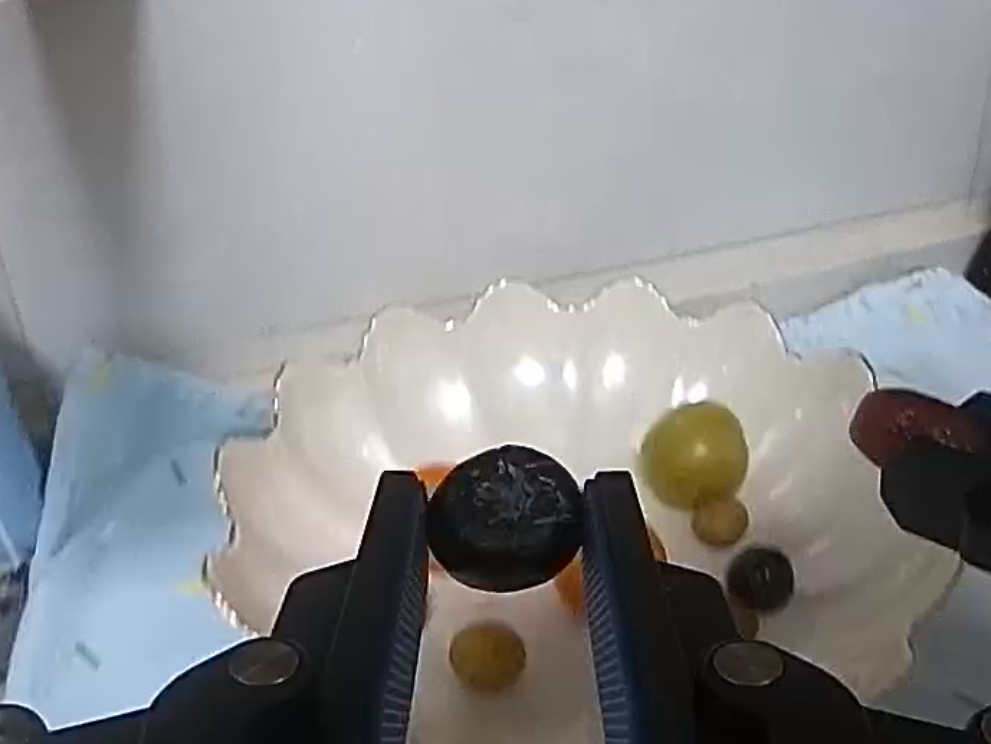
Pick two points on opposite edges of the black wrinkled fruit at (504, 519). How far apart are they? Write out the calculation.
Physical size ≈ 2.0 cm
Endpoints: (504, 446), (504, 590)
Size in the image = 590 − 446 = 144 px
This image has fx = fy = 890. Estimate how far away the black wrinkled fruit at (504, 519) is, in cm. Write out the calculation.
Distance from the camera = focal length × physical size ÷ size in the image = 890 × 2.0 ÷ 144 = 12.4 cm
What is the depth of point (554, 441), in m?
0.425
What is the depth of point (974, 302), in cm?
48.0
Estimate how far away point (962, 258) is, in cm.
55.8
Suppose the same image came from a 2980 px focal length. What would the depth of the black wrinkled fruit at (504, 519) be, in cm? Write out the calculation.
Distance from the camera = focal length × physical size ÷ size in the image = 2980 × 2.0 ÷ 144 = 41.4 cm
